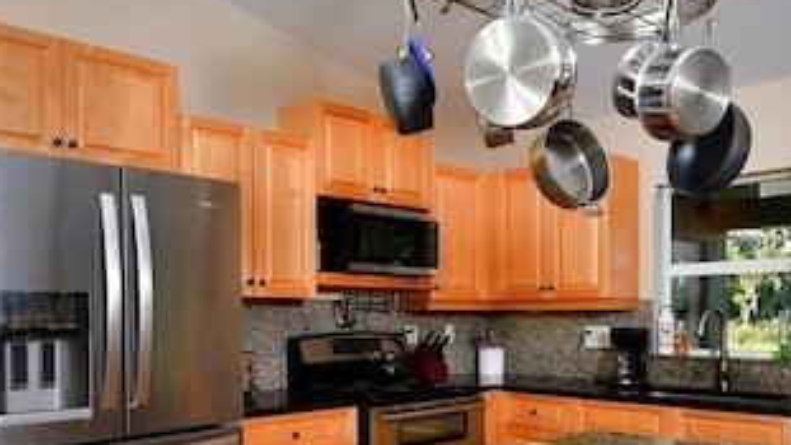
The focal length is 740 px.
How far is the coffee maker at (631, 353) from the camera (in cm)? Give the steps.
Edge pixels: (629, 326), (629, 387)
True span ≈ 32.8 cm
Span in the image = 387 - 326 = 61 px
Distance = focal length × true span / span in the image = 740 × 32.8 / 61 = 397.9 cm
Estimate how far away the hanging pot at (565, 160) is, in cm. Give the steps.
Edge pixels: (570, 118), (570, 210)
True span ≈ 22.1 cm
Span in the image = 210 - 118 = 92 px
Distance = focal length × true span / span in the image = 740 × 22.1 / 92 = 177.8 cm
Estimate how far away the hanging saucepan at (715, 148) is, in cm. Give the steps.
Edge pixels: (668, 184), (751, 130)
True span ≈ 23.6 cm
Span in the image = √((751 - 668)² + (184 - 130)²) = 99 px
Distance = focal length × true span / span in the image = 740 × 23.6 / 99 = 176.4 cm
